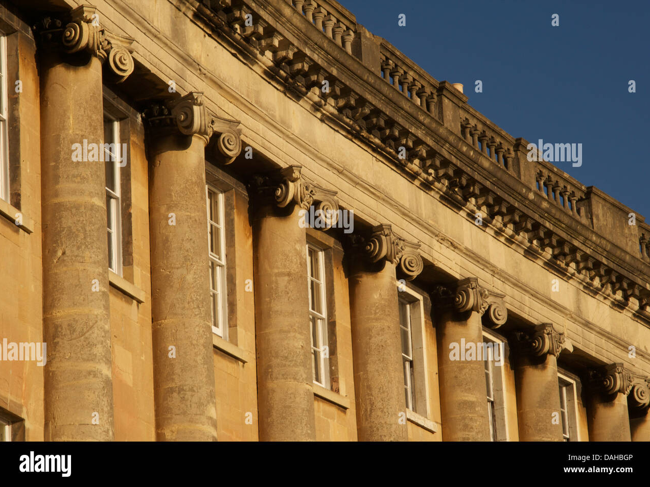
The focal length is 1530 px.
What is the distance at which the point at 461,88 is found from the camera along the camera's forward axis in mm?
31248

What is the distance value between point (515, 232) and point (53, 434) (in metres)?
14.2

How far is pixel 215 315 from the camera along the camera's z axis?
22.5m

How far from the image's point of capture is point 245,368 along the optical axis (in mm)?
22516

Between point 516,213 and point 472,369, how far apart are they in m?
3.65

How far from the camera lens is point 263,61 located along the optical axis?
23719 mm

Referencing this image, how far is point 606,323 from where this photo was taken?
106 ft

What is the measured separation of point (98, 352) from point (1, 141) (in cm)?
292

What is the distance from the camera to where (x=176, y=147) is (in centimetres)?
2153

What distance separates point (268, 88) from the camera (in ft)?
78.7

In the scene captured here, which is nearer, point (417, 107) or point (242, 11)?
point (242, 11)

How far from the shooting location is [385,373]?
2495 centimetres

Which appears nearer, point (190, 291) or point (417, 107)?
point (190, 291)

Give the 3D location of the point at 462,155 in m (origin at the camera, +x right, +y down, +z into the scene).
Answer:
(2.52, -1.61, 28.14)

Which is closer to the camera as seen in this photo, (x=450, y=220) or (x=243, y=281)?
(x=243, y=281)

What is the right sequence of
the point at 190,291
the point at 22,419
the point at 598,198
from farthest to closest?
the point at 598,198
the point at 190,291
the point at 22,419

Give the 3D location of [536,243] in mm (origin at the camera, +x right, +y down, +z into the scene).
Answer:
(4187, 5, 30341)

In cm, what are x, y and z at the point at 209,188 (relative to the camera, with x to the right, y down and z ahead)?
(-174, -84, 2319)

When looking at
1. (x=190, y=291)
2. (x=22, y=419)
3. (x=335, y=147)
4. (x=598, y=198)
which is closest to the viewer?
(x=22, y=419)

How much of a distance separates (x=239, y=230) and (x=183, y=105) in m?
2.66

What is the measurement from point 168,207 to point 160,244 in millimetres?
567

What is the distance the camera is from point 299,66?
24.2m

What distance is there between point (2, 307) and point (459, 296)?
462 inches
